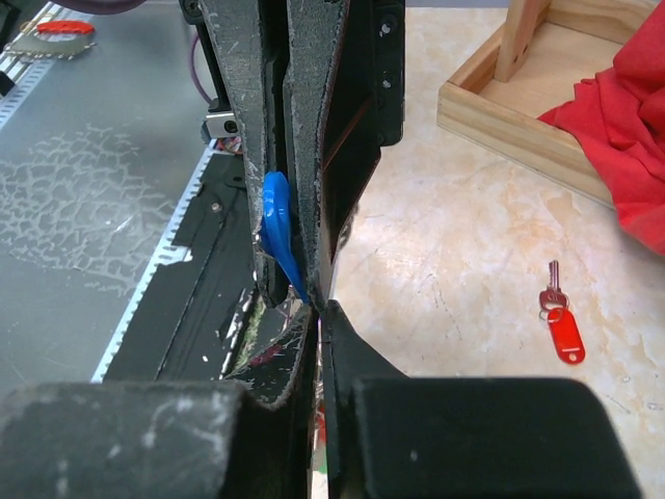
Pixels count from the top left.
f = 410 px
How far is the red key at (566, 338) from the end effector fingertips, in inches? 11.3 in
